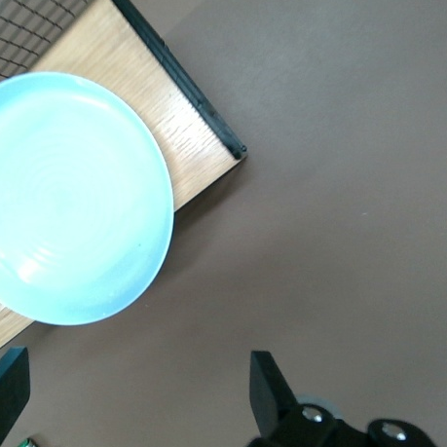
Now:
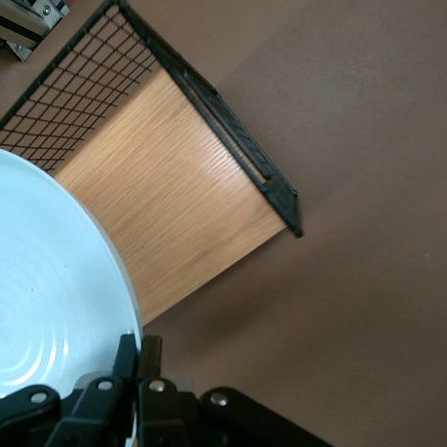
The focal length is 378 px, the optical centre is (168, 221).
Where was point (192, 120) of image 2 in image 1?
[131, 54]
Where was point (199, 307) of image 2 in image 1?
hidden
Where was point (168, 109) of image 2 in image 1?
[106, 41]
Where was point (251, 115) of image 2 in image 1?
[200, 68]
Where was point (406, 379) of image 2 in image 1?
[341, 333]
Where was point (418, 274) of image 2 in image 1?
[356, 231]
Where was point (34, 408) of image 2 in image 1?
on the gripper
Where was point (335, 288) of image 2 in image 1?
[278, 246]
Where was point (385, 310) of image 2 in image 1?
[324, 267]
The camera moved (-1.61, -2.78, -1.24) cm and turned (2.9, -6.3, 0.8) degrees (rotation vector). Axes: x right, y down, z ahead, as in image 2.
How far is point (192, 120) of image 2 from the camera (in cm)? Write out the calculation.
In image 1: (131, 54)
Lens distortion: small
With the camera's turn undone = (131, 54) rotated by (-2.9, 6.3, -0.8) degrees = (171, 77)
Shift in y = 77 - 120 = -43 px
Pixels from centre = 77 - 221 = -144 px
Depth = (focal length * move down - pixels from centre * move ahead) / shift = (378 * (-2.78) - (-144) * (-1.24)) / (-43) = (-1050.84 - 178.56) / (-43) = -1229.4 / (-43) = 28.6 cm
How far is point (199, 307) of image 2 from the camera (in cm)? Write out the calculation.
In image 1: hidden, so can't triangulate
Depth by eye ≈ 47.5 cm
